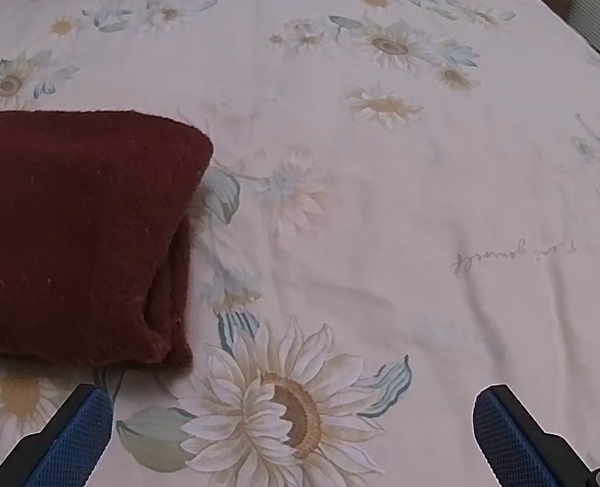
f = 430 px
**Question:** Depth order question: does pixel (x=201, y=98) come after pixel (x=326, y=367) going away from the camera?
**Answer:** Yes

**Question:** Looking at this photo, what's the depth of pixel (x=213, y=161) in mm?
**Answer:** Roughly 406 mm

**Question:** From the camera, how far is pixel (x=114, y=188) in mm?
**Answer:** Roughly 281 mm

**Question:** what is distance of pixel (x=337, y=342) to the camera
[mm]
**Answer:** Roughly 301 mm

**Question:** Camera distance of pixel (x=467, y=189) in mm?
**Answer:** Roughly 391 mm

